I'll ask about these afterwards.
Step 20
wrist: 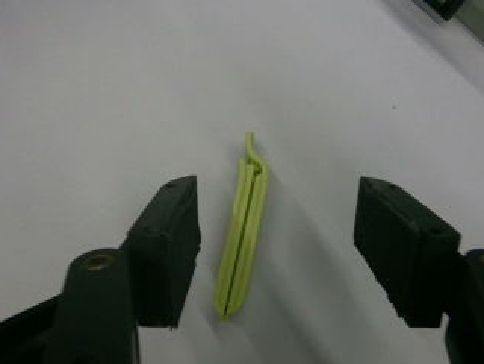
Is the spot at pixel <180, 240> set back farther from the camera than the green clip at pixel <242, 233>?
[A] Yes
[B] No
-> B
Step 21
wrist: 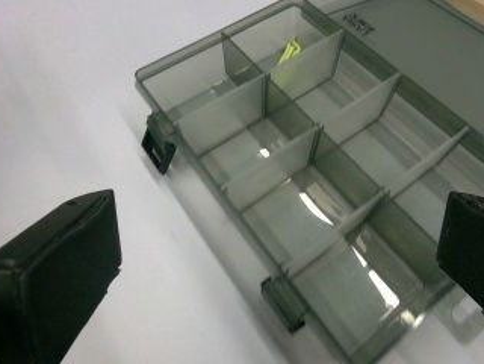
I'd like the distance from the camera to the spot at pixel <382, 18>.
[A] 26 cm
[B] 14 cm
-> A
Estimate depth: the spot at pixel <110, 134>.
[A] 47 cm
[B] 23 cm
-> B
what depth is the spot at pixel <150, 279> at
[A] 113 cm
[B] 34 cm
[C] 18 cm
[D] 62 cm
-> C
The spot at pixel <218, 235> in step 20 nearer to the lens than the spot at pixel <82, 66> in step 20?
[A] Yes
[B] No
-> A
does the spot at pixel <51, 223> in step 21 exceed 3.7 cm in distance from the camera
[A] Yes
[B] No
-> A
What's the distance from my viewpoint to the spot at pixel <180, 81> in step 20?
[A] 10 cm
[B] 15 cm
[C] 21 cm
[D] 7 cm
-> B
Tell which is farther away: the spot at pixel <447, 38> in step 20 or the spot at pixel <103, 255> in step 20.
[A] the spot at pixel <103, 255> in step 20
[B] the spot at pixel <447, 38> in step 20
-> B
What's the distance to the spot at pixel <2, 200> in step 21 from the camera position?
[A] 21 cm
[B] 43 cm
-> A
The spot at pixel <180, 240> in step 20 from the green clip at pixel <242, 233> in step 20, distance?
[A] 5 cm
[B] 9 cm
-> A
